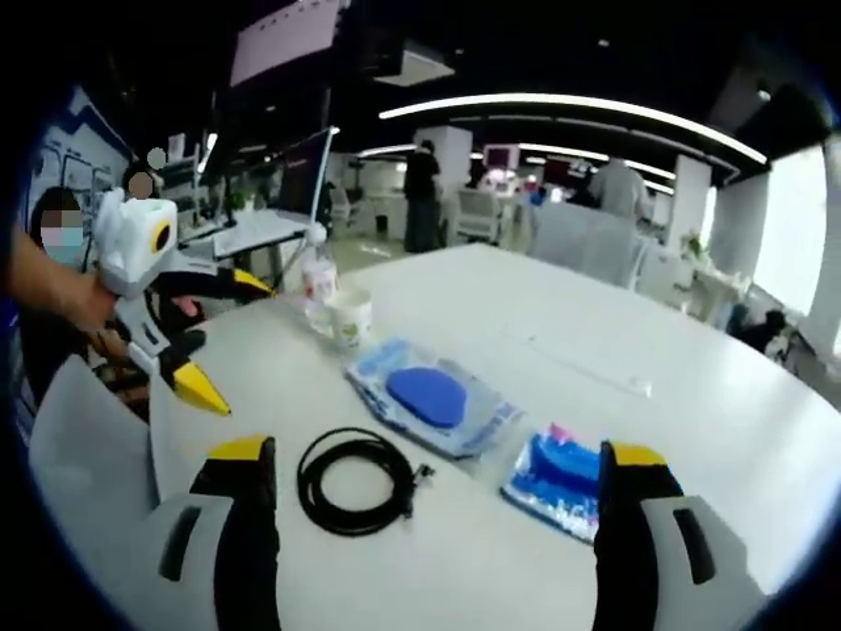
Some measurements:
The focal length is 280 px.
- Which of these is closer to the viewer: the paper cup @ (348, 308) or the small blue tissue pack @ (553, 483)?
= small blue tissue pack
